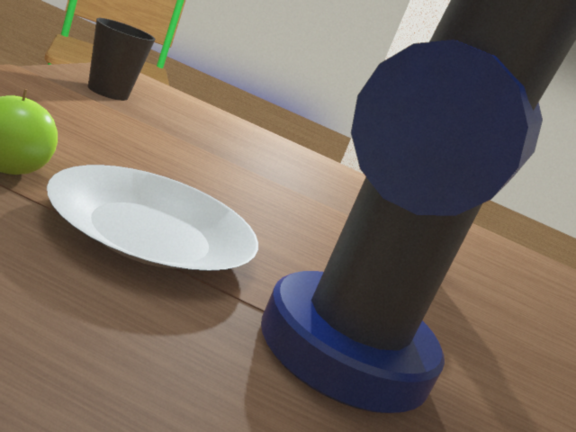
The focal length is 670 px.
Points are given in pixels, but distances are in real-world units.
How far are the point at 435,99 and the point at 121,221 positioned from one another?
0.988 ft

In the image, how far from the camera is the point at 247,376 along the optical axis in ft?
1.468

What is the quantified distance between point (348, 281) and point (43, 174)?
0.319 m

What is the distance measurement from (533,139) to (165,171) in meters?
0.423

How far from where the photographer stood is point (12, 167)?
1.862 feet

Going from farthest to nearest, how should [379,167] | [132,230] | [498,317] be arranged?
[498,317] > [132,230] > [379,167]

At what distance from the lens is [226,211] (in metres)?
0.643

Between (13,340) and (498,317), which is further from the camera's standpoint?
(498,317)

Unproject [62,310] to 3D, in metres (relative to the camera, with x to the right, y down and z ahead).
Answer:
(-0.148, 0.062, 0.437)

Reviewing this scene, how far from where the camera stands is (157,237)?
0.576 metres

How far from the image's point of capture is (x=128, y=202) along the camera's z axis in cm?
61.8

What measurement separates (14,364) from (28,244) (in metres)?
0.143

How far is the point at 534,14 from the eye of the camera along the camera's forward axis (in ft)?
1.279

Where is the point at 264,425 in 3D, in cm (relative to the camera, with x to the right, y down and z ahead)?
(-1.5, 12.8, 40.7)

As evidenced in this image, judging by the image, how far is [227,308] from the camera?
52.0 centimetres

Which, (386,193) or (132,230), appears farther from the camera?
(132,230)

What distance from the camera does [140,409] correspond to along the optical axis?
379mm

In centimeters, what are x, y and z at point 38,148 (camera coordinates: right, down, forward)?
(-21.3, -5.8, 56.7)

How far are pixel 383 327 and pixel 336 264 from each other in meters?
0.055

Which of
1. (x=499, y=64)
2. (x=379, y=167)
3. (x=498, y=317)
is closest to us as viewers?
(x=499, y=64)

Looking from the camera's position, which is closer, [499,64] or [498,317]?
[499,64]

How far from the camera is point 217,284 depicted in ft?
1.792

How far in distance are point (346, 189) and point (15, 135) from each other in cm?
51.2
